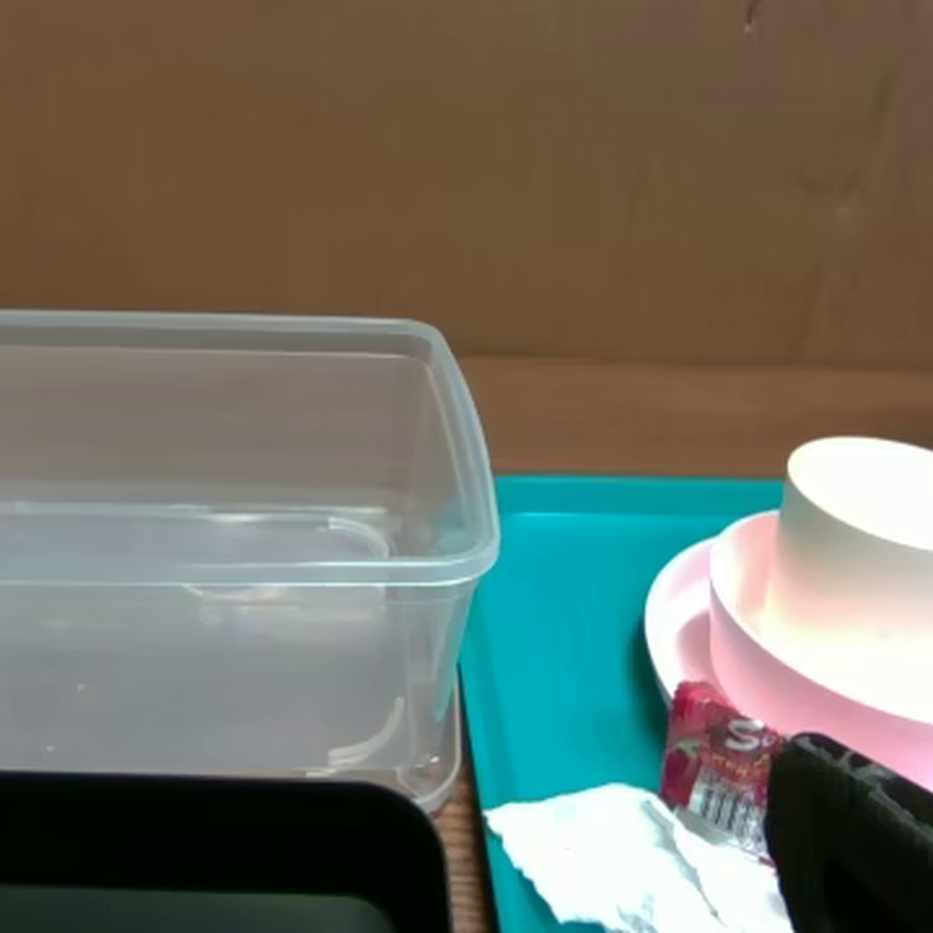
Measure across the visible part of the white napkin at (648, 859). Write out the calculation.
Real size ~ 7.5 cm
Endpoints: (511, 859), (752, 859)
Size in pixels = 752 - 511 = 241 px
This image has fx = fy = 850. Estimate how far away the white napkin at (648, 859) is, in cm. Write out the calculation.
Depth = focal length * real size / size in pixels = 850 * 7.5 / 241 = 26.5 cm
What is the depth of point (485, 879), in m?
0.26
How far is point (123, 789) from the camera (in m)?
0.24
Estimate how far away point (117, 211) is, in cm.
58.2
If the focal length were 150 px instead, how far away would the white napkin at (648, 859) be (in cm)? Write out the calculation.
Depth = focal length * real size / size in pixels = 150 * 7.5 / 241 = 4.7 cm
